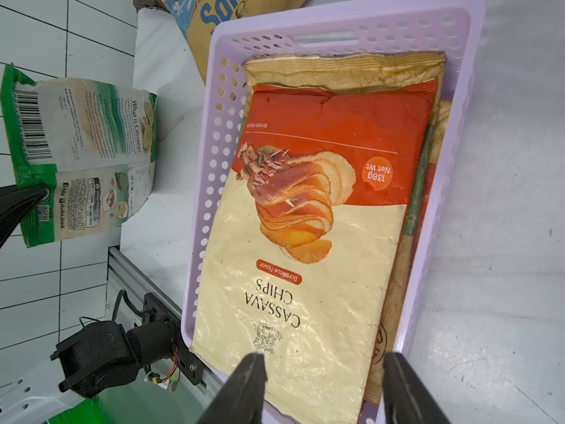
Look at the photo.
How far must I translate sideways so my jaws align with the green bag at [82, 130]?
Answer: Left 0.316 meters.
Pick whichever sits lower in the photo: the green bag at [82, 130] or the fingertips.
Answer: The fingertips.
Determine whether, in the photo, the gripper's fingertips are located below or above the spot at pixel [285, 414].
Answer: Above.
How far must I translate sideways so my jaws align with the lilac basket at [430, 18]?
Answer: Right 0.068 meters.
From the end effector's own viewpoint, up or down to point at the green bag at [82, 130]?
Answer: Up.
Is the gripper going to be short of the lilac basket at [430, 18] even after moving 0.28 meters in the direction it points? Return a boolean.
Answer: False
